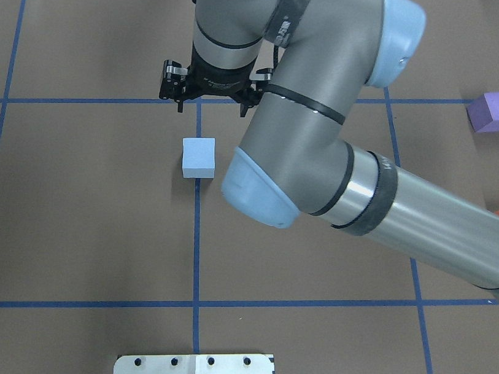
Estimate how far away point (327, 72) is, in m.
0.346
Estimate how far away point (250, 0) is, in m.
0.354
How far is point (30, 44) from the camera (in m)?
0.941
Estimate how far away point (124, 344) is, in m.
0.732
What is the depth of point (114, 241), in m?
0.794
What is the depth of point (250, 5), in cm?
35.9
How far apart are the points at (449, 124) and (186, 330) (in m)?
0.666
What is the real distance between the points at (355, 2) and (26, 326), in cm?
72.0
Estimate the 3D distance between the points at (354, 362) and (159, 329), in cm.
33.7
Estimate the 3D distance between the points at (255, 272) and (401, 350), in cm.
27.8
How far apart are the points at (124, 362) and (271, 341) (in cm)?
24.9
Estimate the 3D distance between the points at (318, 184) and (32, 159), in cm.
66.0
